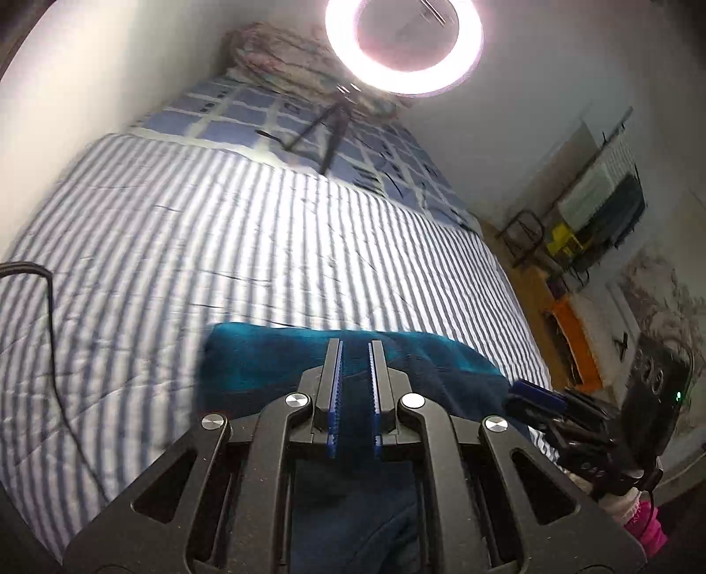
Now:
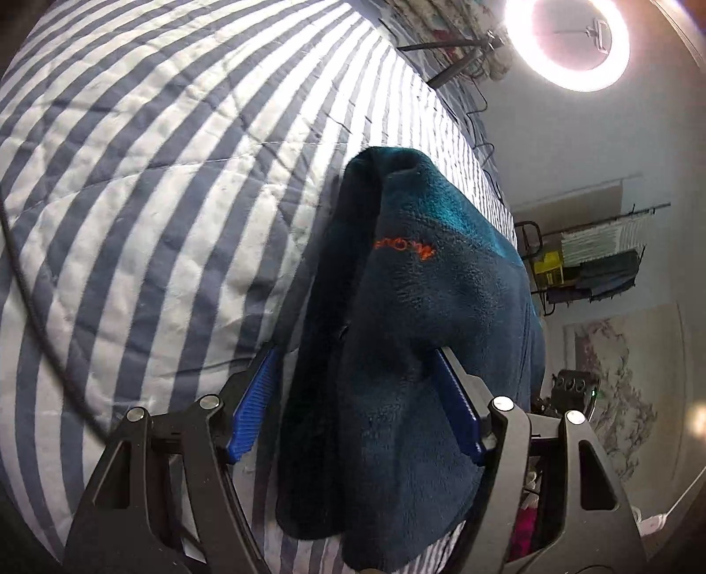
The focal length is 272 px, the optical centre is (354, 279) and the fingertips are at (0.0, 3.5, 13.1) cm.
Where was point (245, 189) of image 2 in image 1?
[145, 394]
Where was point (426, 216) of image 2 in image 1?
[220, 392]
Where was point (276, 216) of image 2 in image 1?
[168, 403]
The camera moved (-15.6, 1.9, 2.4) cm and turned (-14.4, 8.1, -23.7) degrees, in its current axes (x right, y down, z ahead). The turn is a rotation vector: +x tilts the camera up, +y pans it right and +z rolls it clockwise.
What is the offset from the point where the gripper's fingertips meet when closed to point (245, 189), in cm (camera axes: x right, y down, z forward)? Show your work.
In image 1: (145, 394)
Lens distortion: too large to triangulate
Depth by eye ≈ 11.8 cm
Right of the camera ≈ -5.2 cm
Down from the camera ≈ -4.3 cm
Offset = (right, down, depth) − fingertips = (-5.2, -4.3, 11.8) − (0.0, 3.5, 13.1) = (-5.2, -7.8, -1.3) cm
Would the fingertips close on that exact spot? no
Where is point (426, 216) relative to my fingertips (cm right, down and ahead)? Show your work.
In image 1: (220, 392)
Lens distortion: too large to triangulate
Depth by eye ≈ 12.8 cm
Right of the camera ≈ 3.6 cm
Down from the camera ≈ -3.1 cm
Offset = (right, down, depth) − fingertips = (3.6, -3.1, 12.8) − (0.0, 3.5, 13.1) = (3.6, -6.6, -0.3) cm
Would the fingertips close on that exact spot? no
